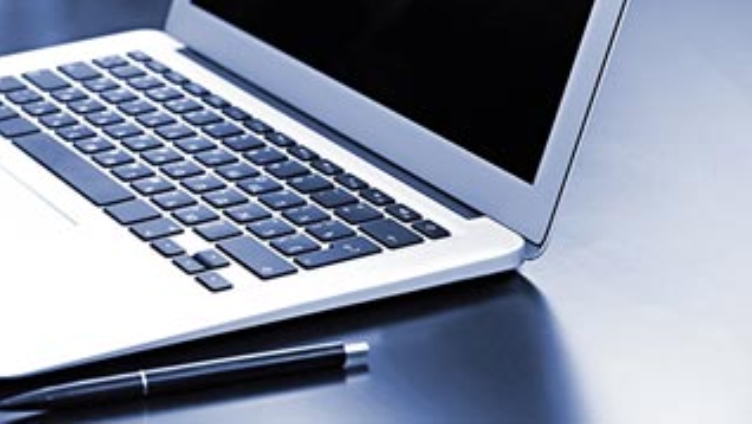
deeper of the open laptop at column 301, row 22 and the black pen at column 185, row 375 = open laptop
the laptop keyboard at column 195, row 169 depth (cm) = 119
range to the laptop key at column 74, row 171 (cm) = 120
